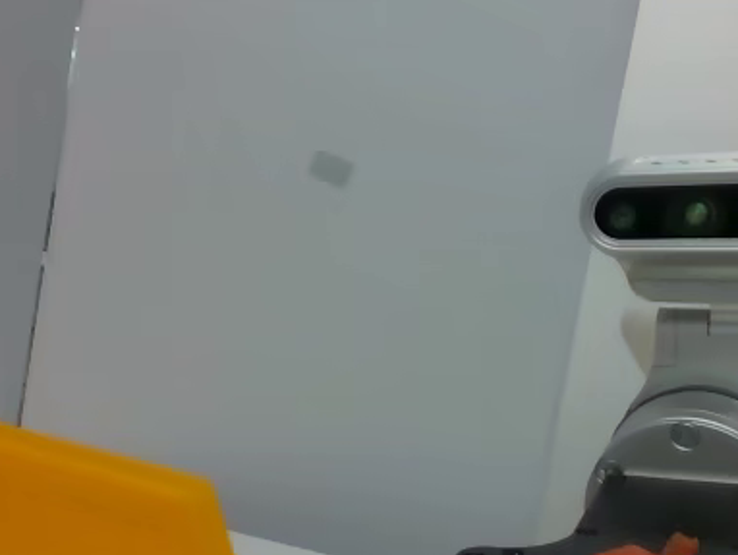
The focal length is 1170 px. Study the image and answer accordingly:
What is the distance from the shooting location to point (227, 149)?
33.93 inches

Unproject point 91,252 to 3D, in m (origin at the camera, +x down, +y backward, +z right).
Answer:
(-0.019, -0.859, -0.205)

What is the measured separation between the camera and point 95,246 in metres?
0.86

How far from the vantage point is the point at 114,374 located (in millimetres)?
868

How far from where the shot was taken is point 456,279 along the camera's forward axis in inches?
34.71

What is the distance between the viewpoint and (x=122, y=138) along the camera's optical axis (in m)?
0.85

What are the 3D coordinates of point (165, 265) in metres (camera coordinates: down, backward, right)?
(-0.009, -0.865, -0.151)

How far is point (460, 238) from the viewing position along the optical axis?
88.0cm

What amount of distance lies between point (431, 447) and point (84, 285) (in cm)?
28.8

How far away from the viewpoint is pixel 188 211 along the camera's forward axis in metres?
0.86

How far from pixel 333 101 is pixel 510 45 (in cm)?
13.5

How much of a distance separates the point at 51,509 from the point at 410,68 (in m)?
0.49

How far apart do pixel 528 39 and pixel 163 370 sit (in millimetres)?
361

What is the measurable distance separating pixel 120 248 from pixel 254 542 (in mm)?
237

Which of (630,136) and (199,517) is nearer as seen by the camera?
(199,517)

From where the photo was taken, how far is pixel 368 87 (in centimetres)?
86.6

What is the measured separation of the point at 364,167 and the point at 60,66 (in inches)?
9.03

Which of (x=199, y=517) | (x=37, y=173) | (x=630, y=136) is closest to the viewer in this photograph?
(x=199, y=517)

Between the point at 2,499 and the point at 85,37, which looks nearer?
the point at 2,499

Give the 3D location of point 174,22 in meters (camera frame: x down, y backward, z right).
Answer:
(-0.185, -0.852, -0.141)

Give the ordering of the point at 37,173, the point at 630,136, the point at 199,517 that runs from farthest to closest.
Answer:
the point at 630,136
the point at 37,173
the point at 199,517

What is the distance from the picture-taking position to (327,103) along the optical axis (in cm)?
86.5

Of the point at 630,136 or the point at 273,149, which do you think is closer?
the point at 273,149
